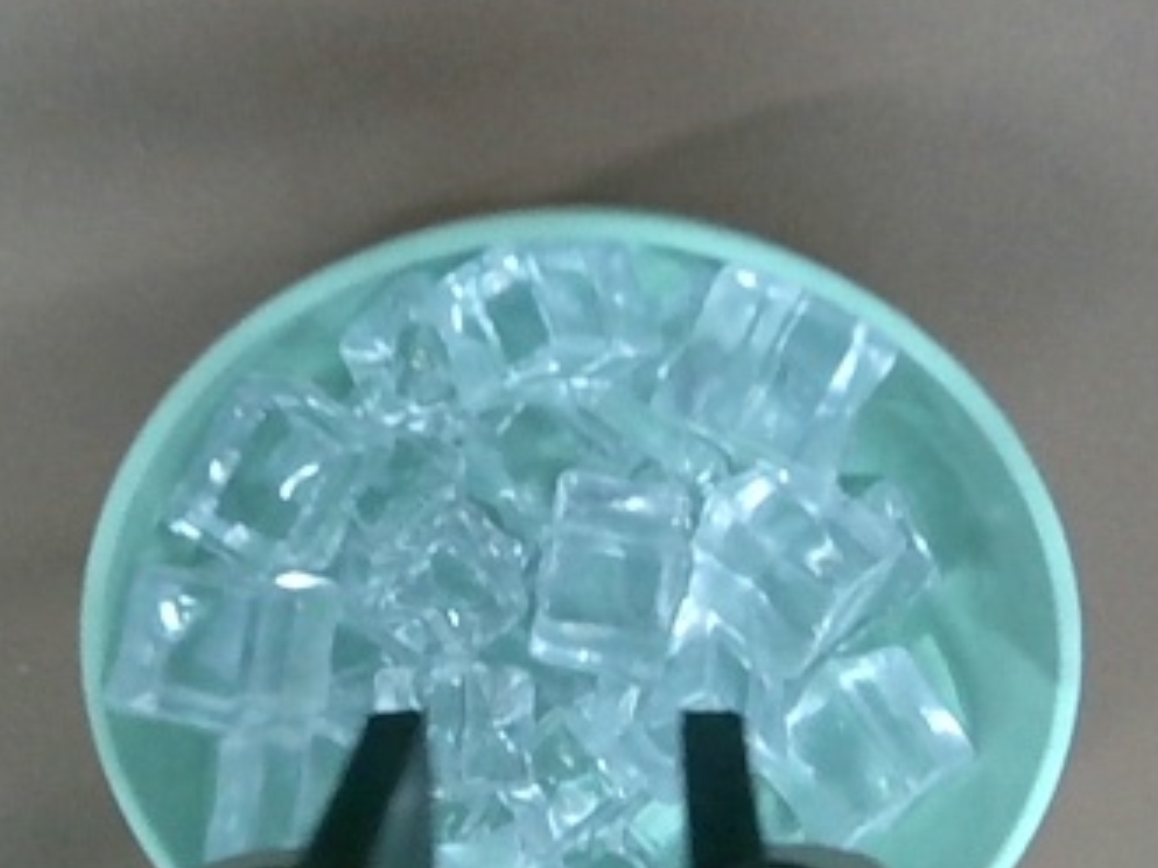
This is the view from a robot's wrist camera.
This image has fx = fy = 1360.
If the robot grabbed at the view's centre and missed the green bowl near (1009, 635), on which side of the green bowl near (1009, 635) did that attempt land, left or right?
Left.

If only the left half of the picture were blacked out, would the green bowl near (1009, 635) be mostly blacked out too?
No.

